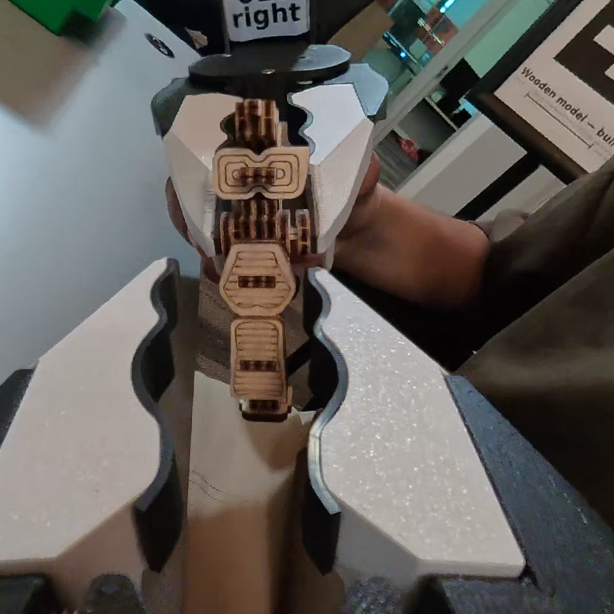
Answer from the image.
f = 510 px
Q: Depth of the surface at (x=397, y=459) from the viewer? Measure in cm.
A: 7.9 centimeters
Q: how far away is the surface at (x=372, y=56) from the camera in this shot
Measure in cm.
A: 441.9 centimeters
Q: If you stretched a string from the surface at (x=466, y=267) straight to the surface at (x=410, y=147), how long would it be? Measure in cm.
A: 438.9 centimeters
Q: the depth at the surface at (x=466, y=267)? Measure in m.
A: 0.404 meters
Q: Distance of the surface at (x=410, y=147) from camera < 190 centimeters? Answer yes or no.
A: no
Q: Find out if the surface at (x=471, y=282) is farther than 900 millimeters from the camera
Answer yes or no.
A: no
